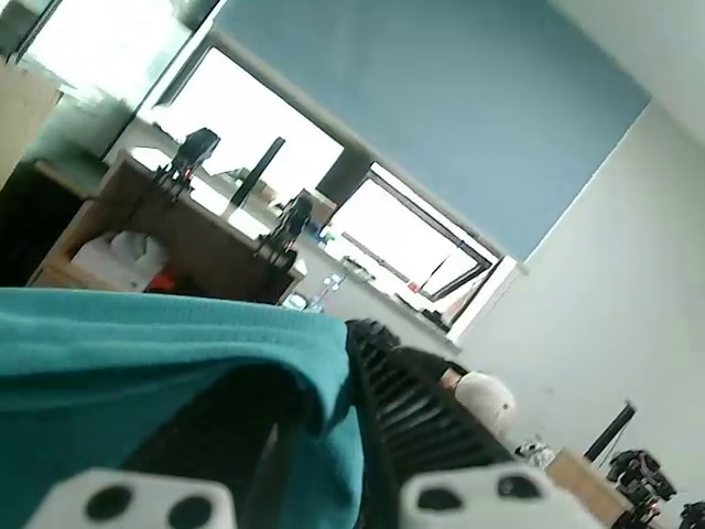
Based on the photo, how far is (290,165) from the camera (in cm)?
221.2

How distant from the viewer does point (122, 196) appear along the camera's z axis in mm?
1230

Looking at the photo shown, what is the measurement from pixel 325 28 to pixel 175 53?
0.632 m

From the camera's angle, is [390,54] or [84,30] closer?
[84,30]

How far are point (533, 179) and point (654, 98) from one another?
0.707 metres

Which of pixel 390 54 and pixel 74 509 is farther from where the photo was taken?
pixel 390 54

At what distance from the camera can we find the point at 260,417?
0.096 metres

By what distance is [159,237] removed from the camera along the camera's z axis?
1.334 metres

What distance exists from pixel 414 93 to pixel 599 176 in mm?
972

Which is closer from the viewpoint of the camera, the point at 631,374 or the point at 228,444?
the point at 228,444

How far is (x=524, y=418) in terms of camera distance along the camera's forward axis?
2441mm

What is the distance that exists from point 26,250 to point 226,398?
1932 mm

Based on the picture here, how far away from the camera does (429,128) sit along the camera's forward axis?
2.201 meters

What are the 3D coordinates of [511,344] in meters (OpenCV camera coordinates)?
(0.721, 0.385, 2.403)

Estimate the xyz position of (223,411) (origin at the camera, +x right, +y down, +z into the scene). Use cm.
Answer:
(-2.7, 2.8, 9.7)

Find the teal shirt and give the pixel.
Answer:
(142, 352)

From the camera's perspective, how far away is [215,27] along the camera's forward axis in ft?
6.688

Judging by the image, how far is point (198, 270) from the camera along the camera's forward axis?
137.1cm
